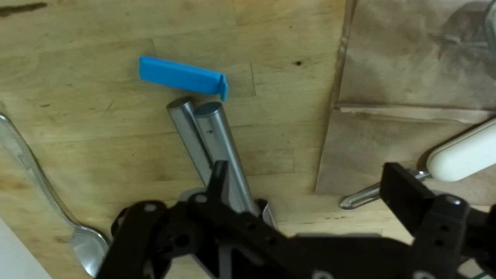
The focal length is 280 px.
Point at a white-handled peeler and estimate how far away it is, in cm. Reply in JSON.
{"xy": [461, 156], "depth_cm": 19.3}
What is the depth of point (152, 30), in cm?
17.9
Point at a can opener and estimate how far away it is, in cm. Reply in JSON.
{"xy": [226, 150], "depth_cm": 18.3}
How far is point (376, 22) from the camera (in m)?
0.16
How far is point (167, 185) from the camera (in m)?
0.25
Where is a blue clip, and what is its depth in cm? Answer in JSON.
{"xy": [179, 76], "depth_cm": 18.4}
